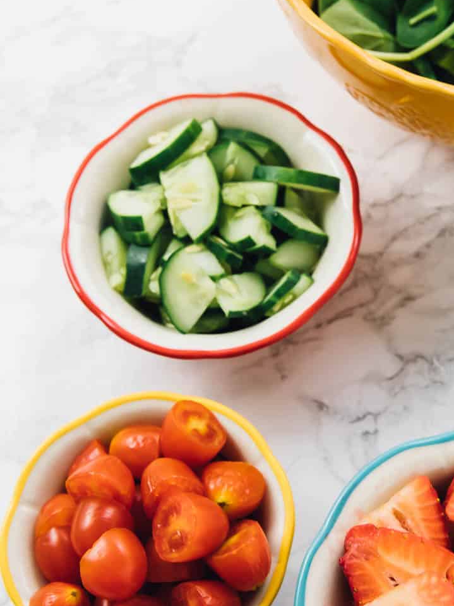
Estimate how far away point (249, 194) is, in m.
0.617
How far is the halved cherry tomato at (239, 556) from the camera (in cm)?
56.1
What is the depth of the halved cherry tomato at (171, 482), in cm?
56.8
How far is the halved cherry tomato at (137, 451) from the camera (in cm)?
58.5
